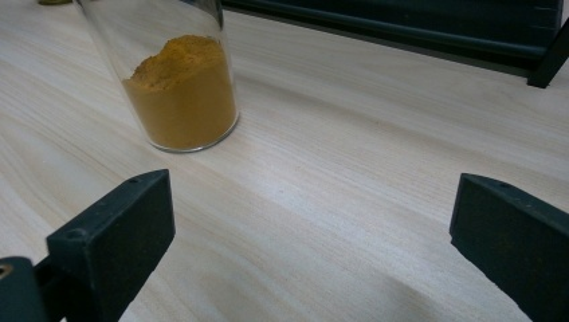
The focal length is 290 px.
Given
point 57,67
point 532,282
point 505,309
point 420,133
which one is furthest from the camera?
point 57,67

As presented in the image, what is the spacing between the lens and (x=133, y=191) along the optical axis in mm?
74

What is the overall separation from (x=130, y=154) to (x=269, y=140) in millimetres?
116

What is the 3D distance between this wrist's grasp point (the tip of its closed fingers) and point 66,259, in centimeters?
7.7

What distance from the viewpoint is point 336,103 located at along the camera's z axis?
27.1 centimetres

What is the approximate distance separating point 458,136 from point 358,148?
0.081 metres

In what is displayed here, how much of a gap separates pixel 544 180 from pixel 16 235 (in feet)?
1.177

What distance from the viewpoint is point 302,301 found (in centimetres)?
15.5

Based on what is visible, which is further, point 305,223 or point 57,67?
point 57,67

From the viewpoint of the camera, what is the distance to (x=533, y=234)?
2.65 inches

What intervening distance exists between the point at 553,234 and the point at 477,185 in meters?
0.022

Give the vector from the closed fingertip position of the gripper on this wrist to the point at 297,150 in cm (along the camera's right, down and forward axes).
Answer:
(0.2, -1.4, 12.1)

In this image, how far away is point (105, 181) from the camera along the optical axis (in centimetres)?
22.3

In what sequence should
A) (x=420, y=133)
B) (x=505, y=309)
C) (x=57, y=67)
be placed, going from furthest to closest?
1. (x=57, y=67)
2. (x=420, y=133)
3. (x=505, y=309)

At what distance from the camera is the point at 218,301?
0.158 metres

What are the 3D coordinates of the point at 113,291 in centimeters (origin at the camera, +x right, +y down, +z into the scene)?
(-3.6, 2.8, 6.1)

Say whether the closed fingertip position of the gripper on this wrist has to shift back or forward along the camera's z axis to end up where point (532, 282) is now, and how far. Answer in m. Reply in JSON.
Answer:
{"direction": "back", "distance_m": 0.044}

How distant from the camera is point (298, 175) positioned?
217 millimetres

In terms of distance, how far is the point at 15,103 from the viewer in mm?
305

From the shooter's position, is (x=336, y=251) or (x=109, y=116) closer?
(x=336, y=251)

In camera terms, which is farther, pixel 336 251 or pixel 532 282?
pixel 336 251

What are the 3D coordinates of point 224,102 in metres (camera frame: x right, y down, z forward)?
(-0.047, -0.046, 0.231)

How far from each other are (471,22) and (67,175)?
416 millimetres

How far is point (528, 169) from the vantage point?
205 mm

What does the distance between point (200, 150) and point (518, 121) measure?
26.3cm

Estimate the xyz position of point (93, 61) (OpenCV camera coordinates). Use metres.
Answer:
(-0.239, -0.125, 0.362)

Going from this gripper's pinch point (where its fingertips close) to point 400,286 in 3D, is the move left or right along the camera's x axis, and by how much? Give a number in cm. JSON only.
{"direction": "right", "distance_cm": 5.4}
